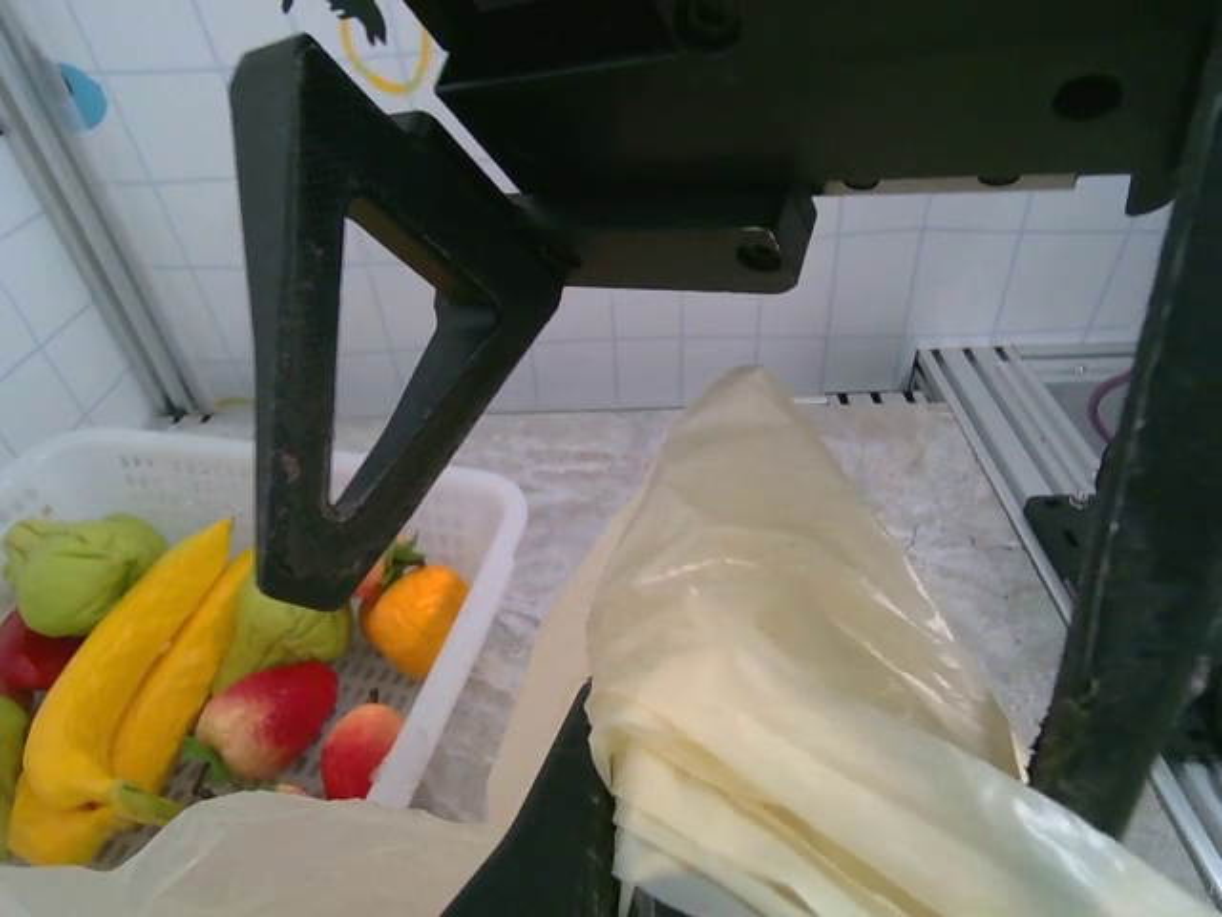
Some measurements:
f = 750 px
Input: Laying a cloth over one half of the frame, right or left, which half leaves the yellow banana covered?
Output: left
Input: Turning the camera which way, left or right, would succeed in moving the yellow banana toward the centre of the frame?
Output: left
